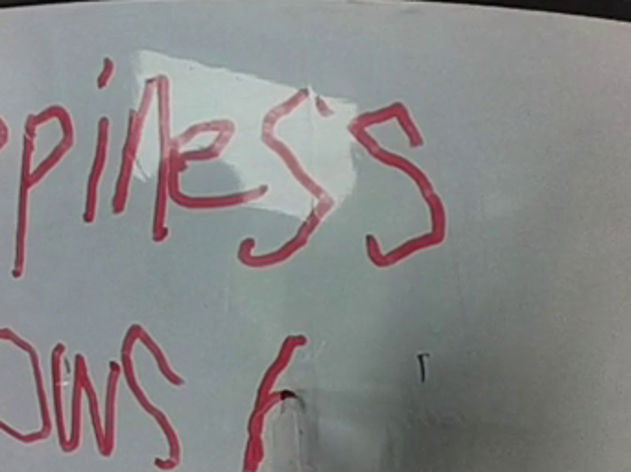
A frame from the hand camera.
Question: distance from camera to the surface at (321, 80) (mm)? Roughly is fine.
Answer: 129 millimetres

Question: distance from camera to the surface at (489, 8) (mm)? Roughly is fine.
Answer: 121 millimetres

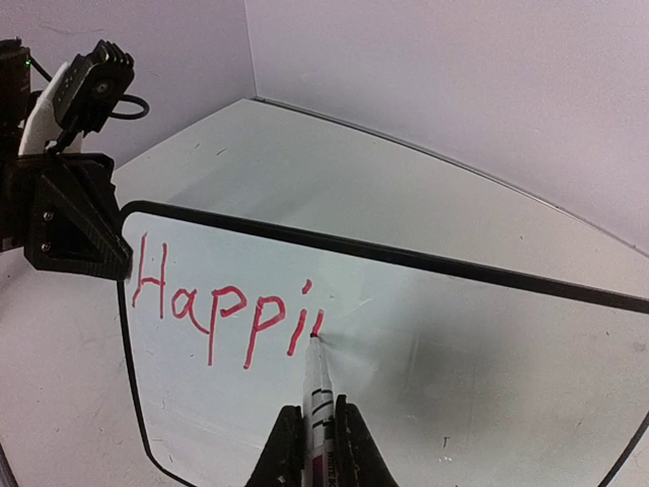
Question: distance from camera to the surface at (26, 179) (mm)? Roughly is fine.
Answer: 151 millimetres

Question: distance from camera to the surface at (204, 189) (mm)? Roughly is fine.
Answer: 503 millimetres

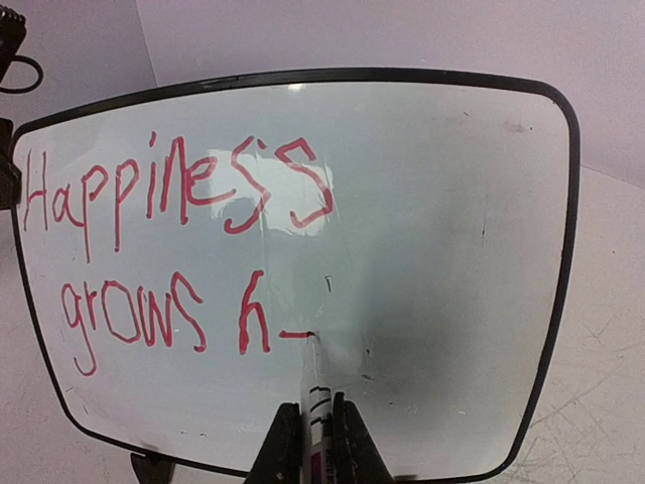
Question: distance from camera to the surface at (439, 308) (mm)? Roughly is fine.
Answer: 136 millimetres

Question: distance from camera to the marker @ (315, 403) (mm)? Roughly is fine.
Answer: 88 millimetres

